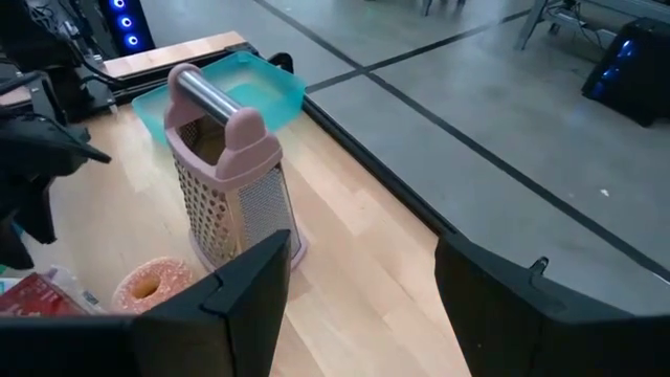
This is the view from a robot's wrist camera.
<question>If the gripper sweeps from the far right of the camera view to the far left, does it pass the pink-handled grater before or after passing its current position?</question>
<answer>after</answer>
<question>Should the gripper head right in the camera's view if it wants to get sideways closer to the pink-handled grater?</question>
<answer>no</answer>
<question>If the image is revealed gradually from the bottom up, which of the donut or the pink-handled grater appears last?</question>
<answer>the pink-handled grater</answer>
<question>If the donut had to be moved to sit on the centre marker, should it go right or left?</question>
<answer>right</answer>
